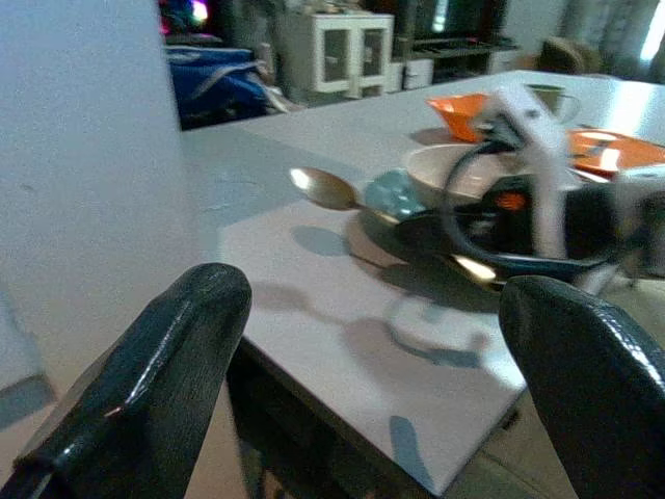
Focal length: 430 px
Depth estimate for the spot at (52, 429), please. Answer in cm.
5.4
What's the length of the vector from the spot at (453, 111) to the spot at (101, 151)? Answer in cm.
63.5
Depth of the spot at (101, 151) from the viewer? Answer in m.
0.185
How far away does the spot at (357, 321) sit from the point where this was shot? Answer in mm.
320
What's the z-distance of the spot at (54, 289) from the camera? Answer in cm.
19.5
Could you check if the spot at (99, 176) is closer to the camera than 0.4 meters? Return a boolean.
True
